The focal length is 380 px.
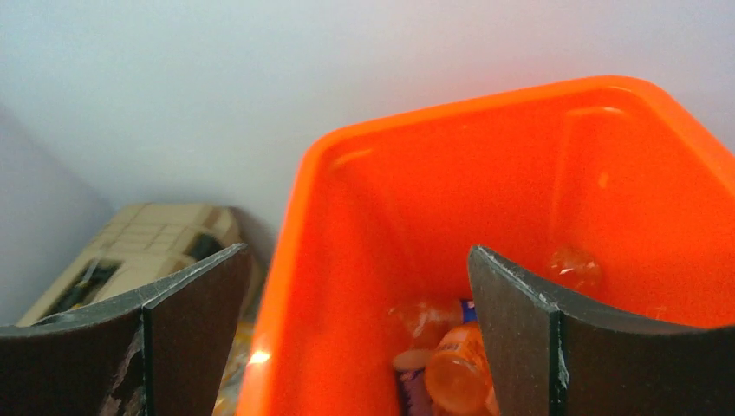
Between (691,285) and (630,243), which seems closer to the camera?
(691,285)

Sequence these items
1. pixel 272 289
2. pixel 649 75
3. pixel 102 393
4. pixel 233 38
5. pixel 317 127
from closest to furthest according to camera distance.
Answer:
1. pixel 102 393
2. pixel 272 289
3. pixel 649 75
4. pixel 233 38
5. pixel 317 127

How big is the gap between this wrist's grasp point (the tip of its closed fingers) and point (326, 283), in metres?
0.154

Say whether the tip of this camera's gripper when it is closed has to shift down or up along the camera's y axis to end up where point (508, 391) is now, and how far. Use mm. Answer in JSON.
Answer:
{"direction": "down", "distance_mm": 34}

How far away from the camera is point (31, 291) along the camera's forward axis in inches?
25.28

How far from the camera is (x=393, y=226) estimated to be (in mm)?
424

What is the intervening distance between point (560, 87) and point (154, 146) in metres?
0.579

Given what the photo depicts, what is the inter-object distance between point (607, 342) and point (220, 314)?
0.348 feet

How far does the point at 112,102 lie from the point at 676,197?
680mm

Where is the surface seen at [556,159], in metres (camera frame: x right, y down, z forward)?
(0.177, -0.045, 0.366)

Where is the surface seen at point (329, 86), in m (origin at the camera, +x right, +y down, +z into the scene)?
(-0.053, -0.142, 0.443)

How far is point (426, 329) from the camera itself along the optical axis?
420 mm

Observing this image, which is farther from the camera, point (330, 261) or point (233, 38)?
point (233, 38)

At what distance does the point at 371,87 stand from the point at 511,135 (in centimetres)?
17.1

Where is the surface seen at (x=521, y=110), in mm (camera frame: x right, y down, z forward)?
(131, -85, 333)

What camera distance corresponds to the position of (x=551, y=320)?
0.265 ft

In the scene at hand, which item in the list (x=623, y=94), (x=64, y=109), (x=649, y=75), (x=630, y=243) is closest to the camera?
(x=623, y=94)

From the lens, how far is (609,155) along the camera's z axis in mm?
337

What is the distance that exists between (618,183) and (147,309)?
370 mm

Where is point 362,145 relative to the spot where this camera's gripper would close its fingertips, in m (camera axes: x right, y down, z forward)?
(-0.005, -0.077, 0.209)

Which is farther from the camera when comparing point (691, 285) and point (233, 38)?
point (233, 38)

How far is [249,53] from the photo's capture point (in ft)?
1.439

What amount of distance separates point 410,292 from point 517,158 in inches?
8.29

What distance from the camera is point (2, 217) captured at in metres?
0.608

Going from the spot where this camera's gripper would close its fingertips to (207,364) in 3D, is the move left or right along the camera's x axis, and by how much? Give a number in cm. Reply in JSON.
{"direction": "left", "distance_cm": 4.4}

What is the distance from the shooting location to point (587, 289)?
0.400 metres

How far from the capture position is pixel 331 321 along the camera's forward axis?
28.6 cm
